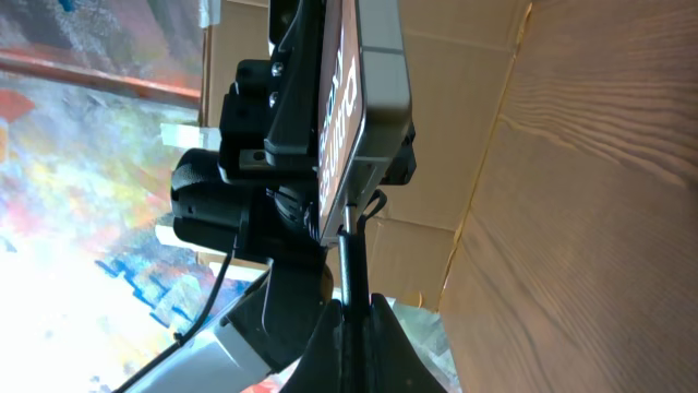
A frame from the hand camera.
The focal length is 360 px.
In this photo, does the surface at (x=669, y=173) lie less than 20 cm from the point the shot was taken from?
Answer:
no
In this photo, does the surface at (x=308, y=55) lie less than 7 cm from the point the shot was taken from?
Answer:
no
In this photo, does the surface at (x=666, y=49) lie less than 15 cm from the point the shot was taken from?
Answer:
no
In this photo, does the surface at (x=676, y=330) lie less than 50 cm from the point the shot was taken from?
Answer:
yes
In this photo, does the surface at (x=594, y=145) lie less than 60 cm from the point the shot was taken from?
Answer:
yes
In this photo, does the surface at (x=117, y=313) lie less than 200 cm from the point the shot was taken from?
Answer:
yes
